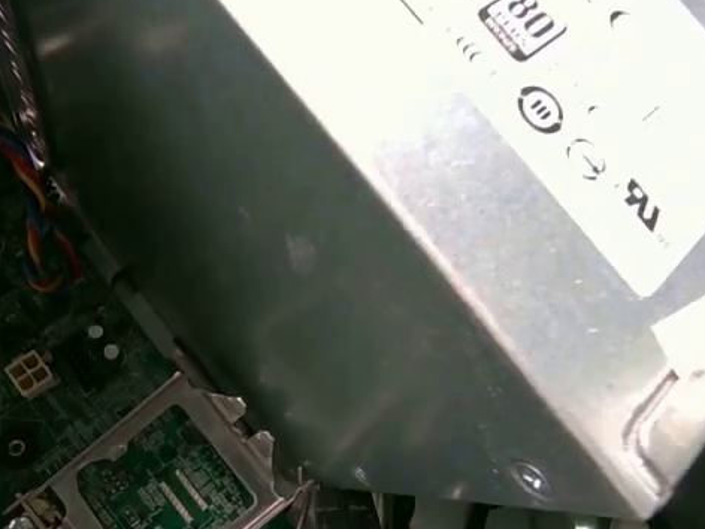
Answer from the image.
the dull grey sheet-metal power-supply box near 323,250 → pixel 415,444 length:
3.7 cm
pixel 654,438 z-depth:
6.5 cm
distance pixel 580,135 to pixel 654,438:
3.6 cm
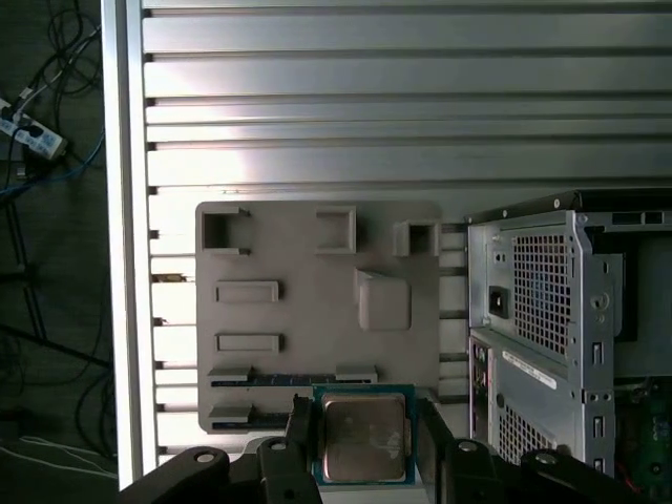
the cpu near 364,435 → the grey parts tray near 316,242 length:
23.5 cm
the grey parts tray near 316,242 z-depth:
37.0 cm
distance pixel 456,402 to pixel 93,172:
121.3 cm
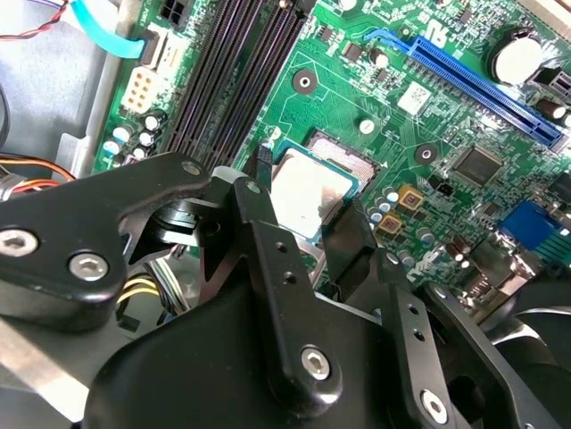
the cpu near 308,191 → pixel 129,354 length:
10.2 cm
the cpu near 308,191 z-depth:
14.7 cm
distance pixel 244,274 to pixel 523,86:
16.6 cm
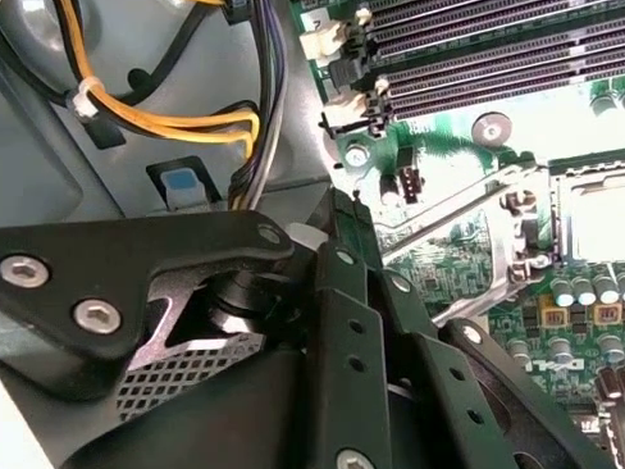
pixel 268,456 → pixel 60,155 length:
16.4 cm
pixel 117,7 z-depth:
15.5 cm
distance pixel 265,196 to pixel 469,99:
7.9 cm
